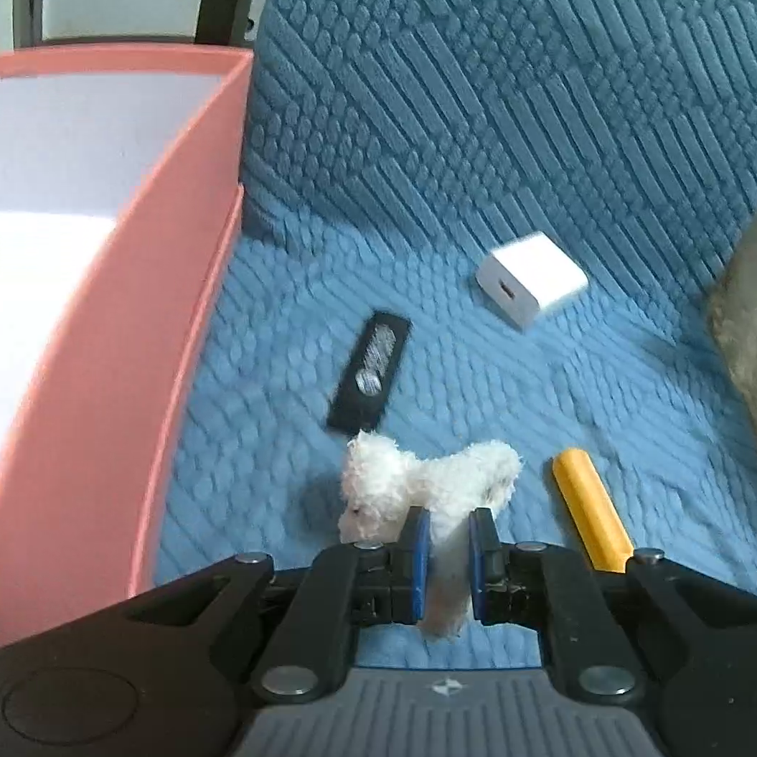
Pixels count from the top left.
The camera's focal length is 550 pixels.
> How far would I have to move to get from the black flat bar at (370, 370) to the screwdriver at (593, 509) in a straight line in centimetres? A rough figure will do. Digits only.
12
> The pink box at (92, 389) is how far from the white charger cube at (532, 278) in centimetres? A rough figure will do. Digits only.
26
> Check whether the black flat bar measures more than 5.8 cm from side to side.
No
